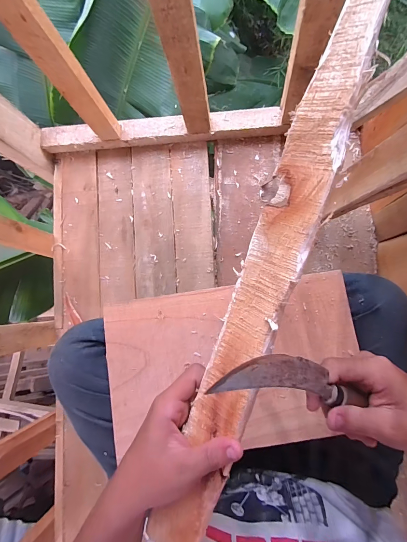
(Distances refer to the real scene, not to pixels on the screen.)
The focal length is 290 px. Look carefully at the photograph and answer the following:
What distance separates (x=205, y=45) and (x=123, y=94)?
0.427m

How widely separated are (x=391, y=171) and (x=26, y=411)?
202.0 centimetres

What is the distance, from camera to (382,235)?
22.45 inches

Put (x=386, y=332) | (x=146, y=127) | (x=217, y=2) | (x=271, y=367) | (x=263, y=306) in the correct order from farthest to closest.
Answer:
1. (x=217, y=2)
2. (x=146, y=127)
3. (x=386, y=332)
4. (x=263, y=306)
5. (x=271, y=367)

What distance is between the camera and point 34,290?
3.579 feet

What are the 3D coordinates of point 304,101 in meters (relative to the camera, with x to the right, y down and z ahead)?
(0.086, -0.144, 0.238)

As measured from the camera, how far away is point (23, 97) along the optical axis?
1318mm

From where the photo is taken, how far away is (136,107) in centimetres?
127.1

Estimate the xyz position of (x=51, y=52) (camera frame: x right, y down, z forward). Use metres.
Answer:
(-0.224, -0.325, 0.421)

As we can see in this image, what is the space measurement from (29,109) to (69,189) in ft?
3.361

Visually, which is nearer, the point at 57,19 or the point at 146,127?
the point at 146,127

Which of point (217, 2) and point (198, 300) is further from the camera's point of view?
point (217, 2)

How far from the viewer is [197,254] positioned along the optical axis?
2.125 ft

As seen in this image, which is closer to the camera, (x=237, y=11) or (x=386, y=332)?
(x=386, y=332)

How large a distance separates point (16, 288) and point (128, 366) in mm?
822

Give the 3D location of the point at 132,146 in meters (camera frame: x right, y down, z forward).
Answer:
(-0.166, -0.292, 0.666)

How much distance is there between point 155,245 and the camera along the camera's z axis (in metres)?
0.656

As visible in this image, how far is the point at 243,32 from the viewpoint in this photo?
209.4 centimetres

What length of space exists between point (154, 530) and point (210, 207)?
0.538 meters

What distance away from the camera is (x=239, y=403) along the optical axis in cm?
23.7

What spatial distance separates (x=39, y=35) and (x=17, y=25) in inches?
1.00

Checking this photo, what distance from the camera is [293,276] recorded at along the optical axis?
0.731 feet

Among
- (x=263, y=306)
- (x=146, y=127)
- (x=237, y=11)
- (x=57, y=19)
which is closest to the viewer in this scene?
(x=263, y=306)
